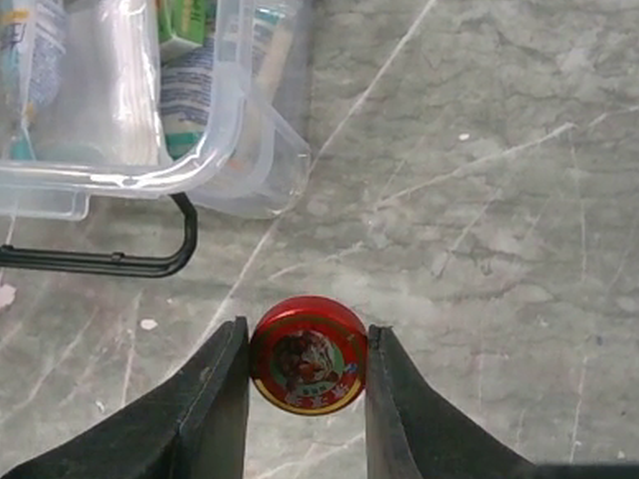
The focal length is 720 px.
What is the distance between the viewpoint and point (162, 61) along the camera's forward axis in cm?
31.2

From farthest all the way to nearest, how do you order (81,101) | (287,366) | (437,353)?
(437,353), (81,101), (287,366)

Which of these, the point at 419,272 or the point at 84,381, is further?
the point at 84,381

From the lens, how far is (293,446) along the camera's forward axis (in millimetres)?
326

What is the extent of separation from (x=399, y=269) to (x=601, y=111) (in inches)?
4.42

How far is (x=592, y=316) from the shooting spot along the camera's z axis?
0.997 feet

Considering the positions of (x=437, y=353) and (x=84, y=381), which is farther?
(x=84, y=381)

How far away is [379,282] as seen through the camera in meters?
0.32

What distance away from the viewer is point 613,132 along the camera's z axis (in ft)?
1.01

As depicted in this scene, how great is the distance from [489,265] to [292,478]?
131 millimetres

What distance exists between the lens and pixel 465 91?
32.2 cm

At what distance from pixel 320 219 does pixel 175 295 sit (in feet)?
0.26

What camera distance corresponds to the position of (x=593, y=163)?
309mm

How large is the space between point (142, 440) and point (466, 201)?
0.827ft

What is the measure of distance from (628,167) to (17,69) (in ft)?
0.84

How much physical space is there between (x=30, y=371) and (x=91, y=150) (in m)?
0.13

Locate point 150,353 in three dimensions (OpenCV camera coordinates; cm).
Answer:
(-8.1, 5.4, 34.4)

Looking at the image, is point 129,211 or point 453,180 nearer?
point 453,180

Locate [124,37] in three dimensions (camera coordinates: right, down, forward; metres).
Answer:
(-0.079, -0.082, 0.292)

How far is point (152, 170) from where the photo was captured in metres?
0.22

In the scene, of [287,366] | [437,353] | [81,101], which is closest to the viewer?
[287,366]

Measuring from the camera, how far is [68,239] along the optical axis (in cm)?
35.7

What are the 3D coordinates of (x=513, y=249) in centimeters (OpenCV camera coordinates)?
(8.5, 0.4, 31.3)
